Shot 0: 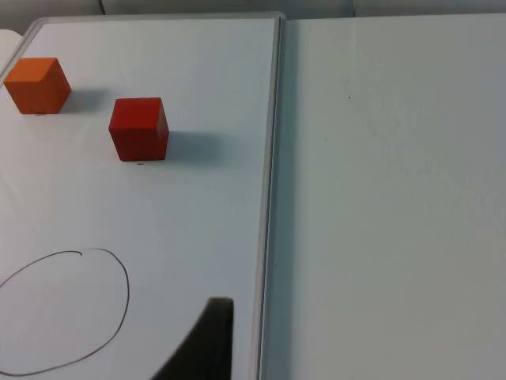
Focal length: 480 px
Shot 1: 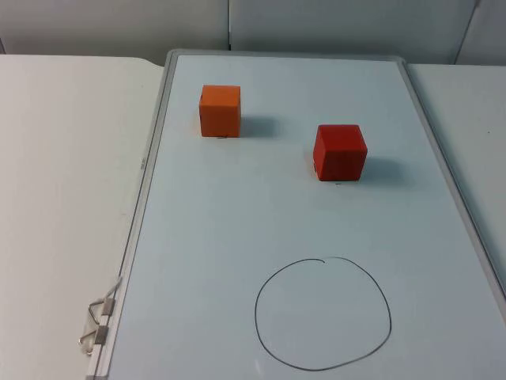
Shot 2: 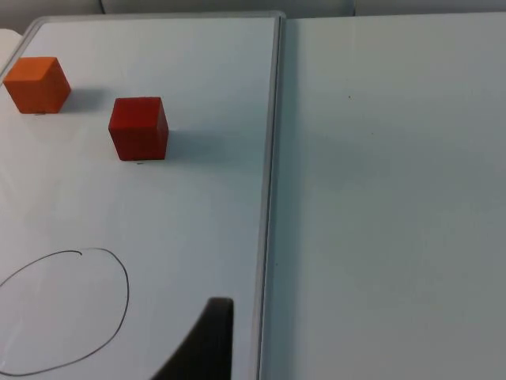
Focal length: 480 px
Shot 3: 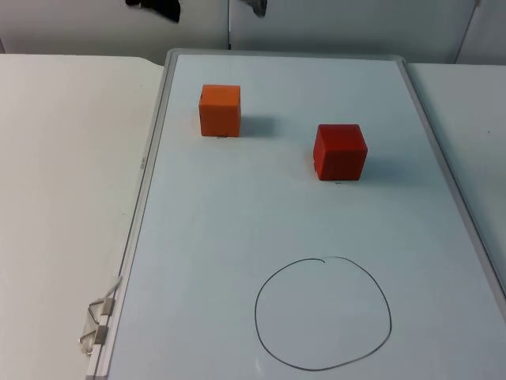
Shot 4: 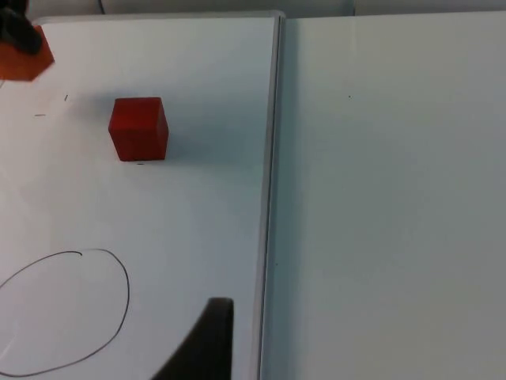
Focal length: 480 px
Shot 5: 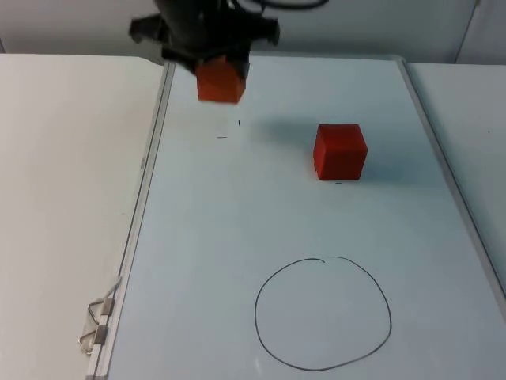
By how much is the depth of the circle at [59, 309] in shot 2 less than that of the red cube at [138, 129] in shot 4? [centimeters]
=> 7.4 cm
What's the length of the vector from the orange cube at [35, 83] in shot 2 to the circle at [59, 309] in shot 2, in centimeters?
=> 29.1 cm
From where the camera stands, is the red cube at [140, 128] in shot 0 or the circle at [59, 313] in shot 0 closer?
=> the circle
